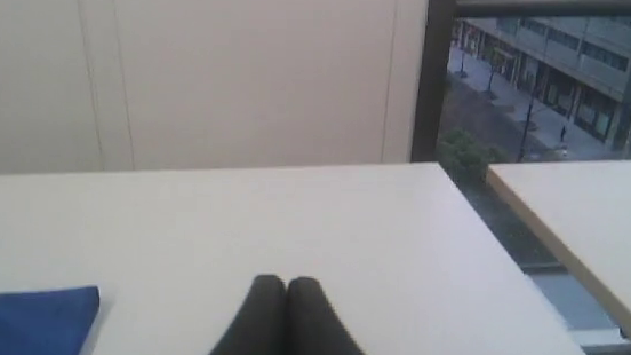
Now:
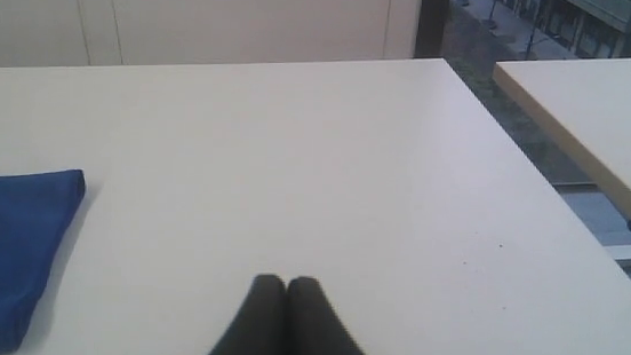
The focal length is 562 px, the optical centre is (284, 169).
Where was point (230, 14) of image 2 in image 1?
[237, 105]
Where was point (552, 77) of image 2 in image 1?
[543, 173]
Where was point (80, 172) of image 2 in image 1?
[95, 289]
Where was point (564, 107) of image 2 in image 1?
[554, 205]
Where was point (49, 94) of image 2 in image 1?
[67, 199]
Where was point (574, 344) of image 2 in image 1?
out of view
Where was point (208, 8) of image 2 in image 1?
[216, 101]
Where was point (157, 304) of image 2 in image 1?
out of view
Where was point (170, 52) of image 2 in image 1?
[180, 141]
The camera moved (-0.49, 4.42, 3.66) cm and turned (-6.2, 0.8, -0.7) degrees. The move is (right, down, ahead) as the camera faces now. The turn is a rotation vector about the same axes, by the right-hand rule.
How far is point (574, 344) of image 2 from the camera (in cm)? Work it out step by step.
Match in image 1: out of view, so can't triangulate
Depth ≈ 34.6 cm
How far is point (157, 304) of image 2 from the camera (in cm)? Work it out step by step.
Match in image 1: out of view, so can't triangulate
Depth ≈ 37.3 cm
